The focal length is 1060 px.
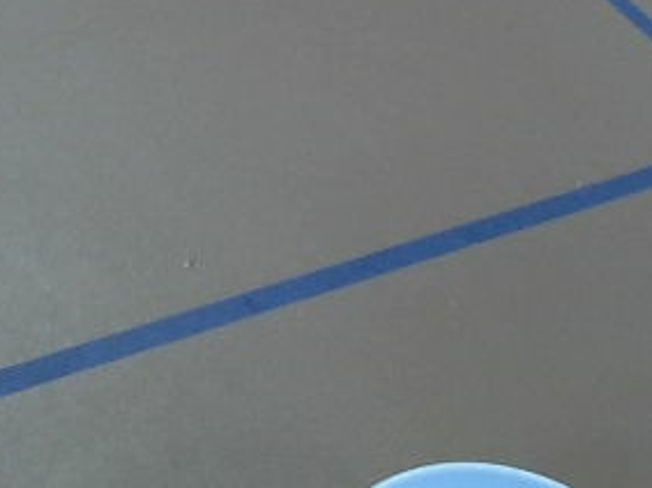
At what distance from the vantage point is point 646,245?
0.398m

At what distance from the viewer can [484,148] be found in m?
0.426

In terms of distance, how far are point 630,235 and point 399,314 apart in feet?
0.325

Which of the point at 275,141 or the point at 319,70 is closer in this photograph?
the point at 275,141

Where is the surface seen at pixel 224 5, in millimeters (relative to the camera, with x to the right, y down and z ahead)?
(-46, -107, 475)

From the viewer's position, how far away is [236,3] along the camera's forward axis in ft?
1.567

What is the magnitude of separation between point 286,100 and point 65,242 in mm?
116

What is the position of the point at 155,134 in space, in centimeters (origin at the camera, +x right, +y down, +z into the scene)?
(-6.7, -4.3, 41.1)

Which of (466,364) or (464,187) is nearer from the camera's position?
(466,364)

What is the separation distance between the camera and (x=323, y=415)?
0.330 metres

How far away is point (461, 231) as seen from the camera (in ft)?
1.290

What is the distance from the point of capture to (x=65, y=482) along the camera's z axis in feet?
0.998

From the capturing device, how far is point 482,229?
0.394m

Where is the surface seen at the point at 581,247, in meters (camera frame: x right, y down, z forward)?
(0.093, 0.001, 0.393)

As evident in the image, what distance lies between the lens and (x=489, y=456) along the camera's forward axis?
0.327m

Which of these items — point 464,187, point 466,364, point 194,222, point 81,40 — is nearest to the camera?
point 466,364

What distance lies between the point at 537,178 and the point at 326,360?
126 millimetres

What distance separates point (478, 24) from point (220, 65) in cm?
12.2

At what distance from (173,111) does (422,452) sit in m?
0.176

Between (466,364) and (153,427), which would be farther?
(466,364)

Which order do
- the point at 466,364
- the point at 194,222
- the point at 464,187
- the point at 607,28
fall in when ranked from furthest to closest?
the point at 607,28 > the point at 464,187 > the point at 194,222 > the point at 466,364

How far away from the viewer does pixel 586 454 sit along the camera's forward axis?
331 mm

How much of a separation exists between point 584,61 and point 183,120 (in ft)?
0.593
